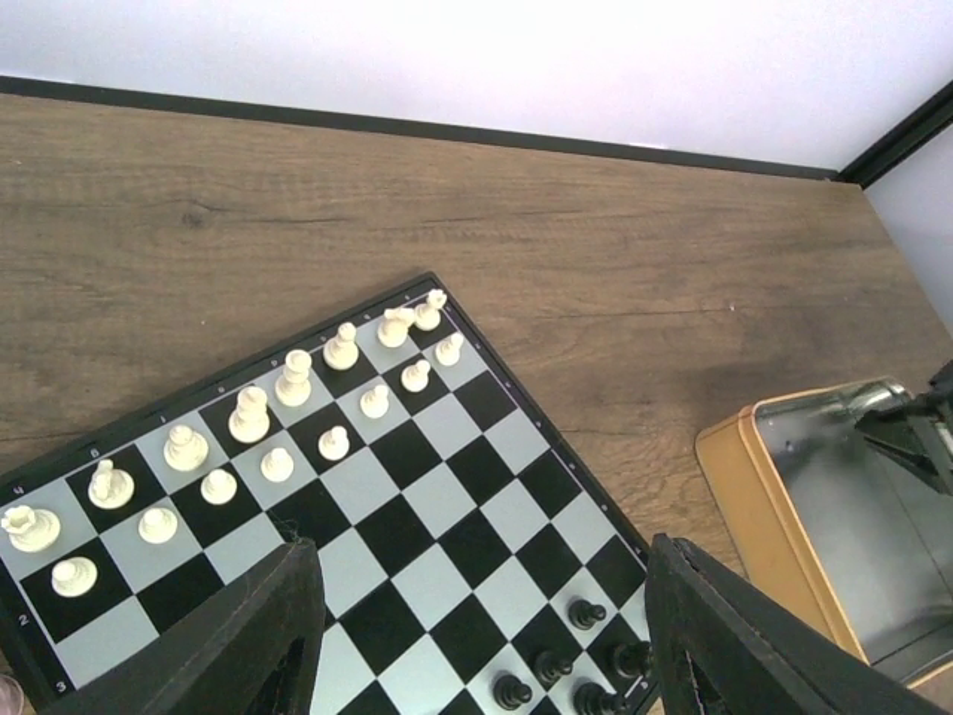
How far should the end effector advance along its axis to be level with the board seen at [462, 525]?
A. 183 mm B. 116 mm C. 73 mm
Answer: A. 183 mm
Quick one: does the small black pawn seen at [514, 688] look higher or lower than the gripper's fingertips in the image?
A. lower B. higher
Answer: A. lower
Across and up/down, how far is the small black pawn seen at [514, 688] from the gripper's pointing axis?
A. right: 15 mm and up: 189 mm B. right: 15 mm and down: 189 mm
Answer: B. right: 15 mm and down: 189 mm
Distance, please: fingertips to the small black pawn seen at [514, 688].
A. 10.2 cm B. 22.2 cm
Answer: B. 22.2 cm
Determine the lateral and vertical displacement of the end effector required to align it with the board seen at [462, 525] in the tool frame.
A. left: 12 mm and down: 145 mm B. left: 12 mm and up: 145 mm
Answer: A. left: 12 mm and down: 145 mm
